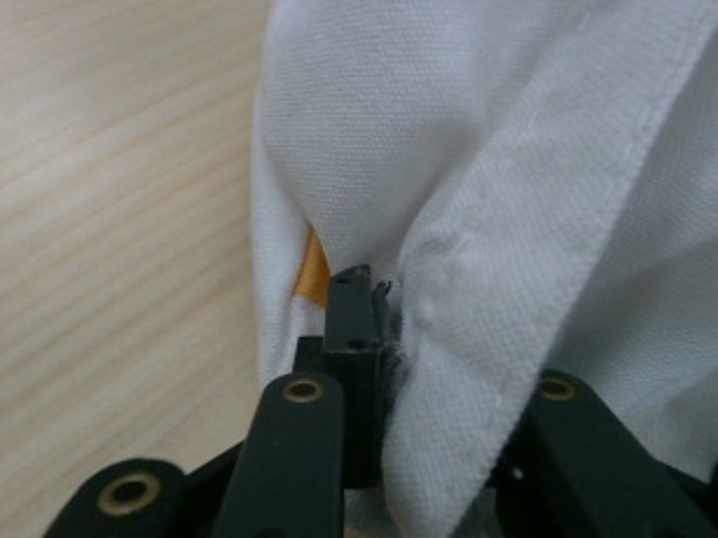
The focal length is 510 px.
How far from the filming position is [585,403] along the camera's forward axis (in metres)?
0.070

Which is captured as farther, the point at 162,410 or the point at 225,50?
the point at 225,50

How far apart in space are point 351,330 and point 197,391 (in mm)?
55

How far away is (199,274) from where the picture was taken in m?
0.137

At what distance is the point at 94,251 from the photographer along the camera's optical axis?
0.139 m

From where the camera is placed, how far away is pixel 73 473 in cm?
10.9

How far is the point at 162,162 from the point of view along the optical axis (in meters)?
0.157

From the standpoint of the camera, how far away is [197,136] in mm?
163

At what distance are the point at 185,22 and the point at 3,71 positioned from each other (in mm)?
67

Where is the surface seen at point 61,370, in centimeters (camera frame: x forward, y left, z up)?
(12.1, 7.2, -2.5)

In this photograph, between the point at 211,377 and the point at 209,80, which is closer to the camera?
the point at 211,377

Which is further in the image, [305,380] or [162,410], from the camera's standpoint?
[162,410]

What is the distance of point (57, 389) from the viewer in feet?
0.389

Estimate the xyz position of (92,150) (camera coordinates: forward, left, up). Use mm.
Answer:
(158, 84, 37)

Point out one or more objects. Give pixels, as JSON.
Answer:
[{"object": "white cloth", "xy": [468, 228]}]

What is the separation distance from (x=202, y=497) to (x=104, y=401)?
0.215 feet

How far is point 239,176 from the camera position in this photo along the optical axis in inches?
6.15
